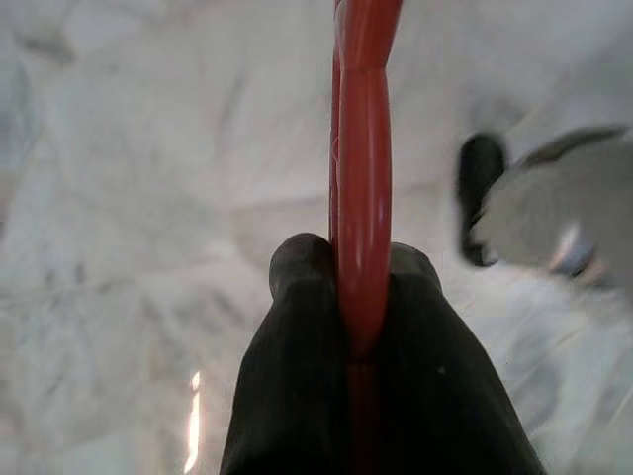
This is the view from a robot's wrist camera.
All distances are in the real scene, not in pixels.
- Euclidean pixel (x=353, y=175)–pixel (x=7, y=220): 98.7cm
- farther item, pixel (x=66, y=305) vs pixel (x=353, y=175): pixel (x=66, y=305)
- depth reading for pixel (x=7, y=220): 81.2cm
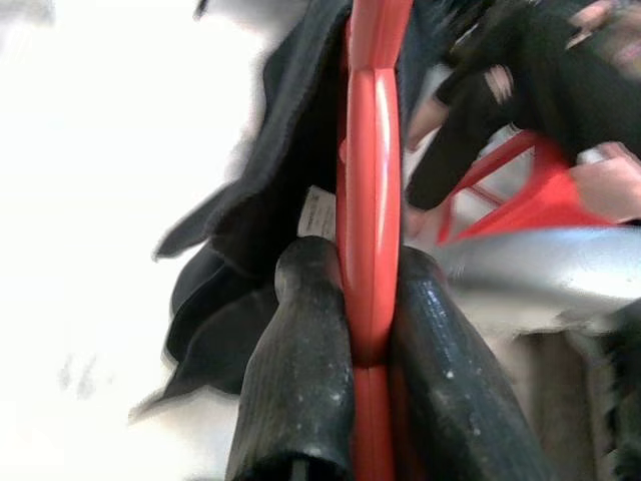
- Euclidean pixel (x=485, y=103)–pixel (x=546, y=281): 83.4cm
- farther item, pixel (x=399, y=275) vs pixel (x=525, y=130): pixel (x=525, y=130)
- depth reading for pixel (x=546, y=281): 30.7cm
